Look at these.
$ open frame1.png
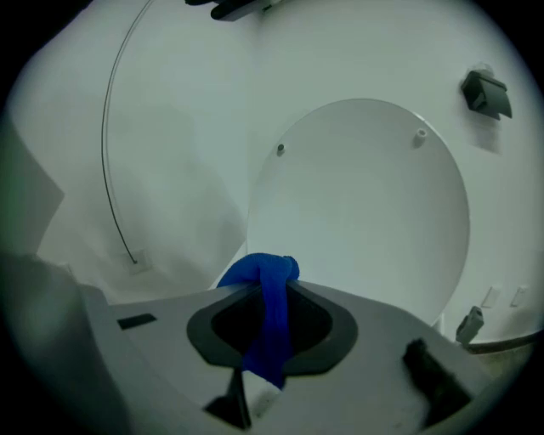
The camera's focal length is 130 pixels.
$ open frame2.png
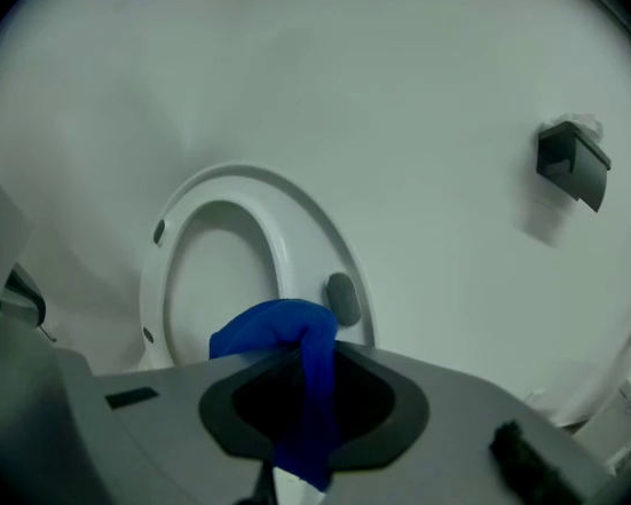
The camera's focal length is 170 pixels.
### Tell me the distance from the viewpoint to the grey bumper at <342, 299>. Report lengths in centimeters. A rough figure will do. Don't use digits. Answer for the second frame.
Twelve centimetres.

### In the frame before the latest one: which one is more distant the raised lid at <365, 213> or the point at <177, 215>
The point at <177, 215>.

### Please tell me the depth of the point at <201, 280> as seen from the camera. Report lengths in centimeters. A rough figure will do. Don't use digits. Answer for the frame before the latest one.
Fifty-nine centimetres.

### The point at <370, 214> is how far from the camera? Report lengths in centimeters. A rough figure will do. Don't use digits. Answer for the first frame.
Sixteen centimetres.

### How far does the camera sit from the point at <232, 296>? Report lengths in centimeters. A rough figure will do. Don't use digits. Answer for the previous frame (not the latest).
Seven centimetres.

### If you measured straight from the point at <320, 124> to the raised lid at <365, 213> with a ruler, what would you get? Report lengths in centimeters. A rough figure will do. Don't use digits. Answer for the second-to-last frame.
Eighteen centimetres.

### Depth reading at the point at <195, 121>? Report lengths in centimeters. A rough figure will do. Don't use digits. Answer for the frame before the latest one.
Forty-five centimetres.

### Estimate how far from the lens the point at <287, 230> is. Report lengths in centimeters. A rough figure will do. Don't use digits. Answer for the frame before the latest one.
Twenty-three centimetres.

